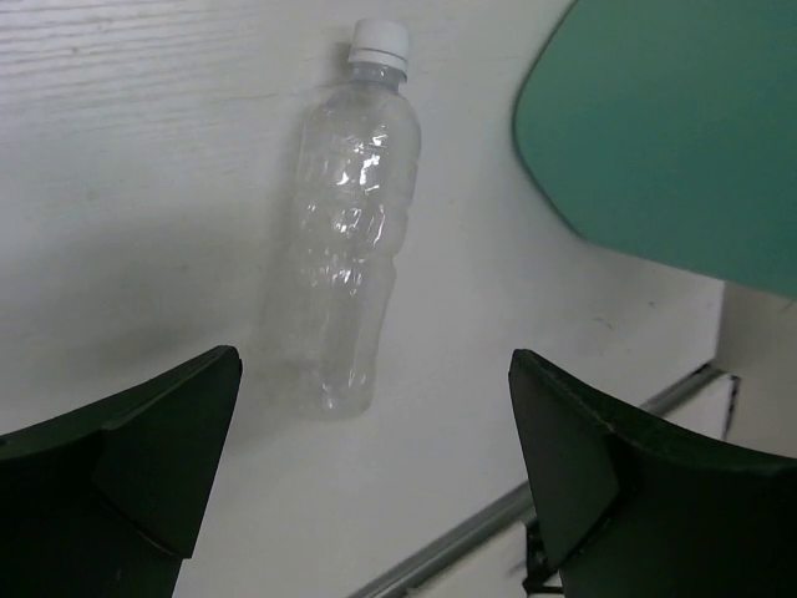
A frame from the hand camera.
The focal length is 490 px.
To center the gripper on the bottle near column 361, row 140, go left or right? Looks like left.
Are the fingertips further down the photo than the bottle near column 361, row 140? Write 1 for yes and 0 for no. 1.
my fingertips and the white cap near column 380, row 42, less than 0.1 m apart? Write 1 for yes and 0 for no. 0
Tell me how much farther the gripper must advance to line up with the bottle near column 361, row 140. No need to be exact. 6 in more.
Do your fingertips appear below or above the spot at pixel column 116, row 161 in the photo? In the photo, the fingertips are below the spot at pixel column 116, row 161.
